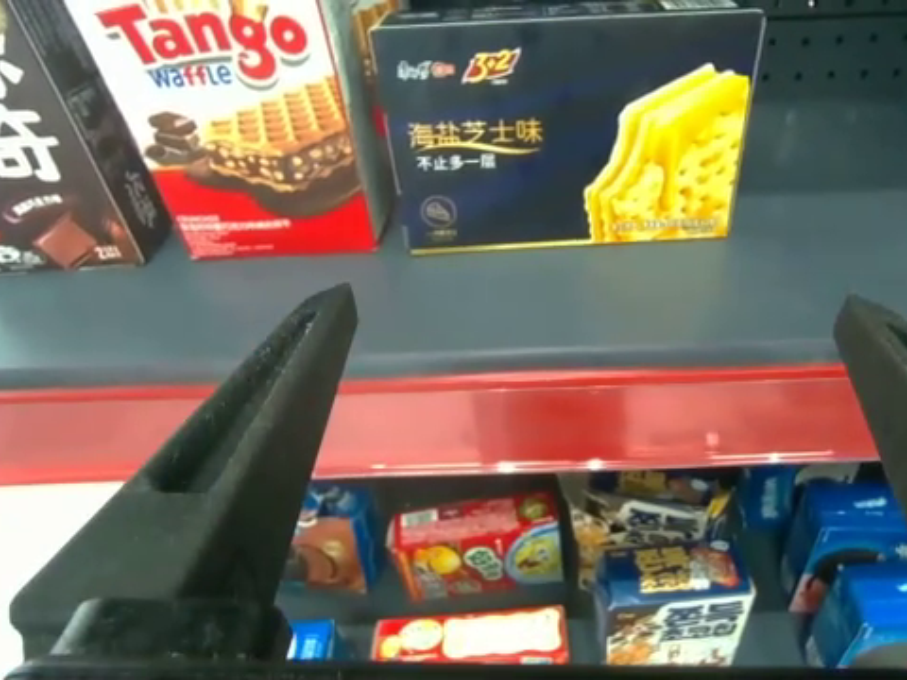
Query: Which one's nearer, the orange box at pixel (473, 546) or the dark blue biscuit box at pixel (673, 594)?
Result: The dark blue biscuit box.
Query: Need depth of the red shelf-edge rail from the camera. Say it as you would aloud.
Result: Twenty-three centimetres.
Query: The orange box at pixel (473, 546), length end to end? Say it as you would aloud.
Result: Fourteen centimetres.
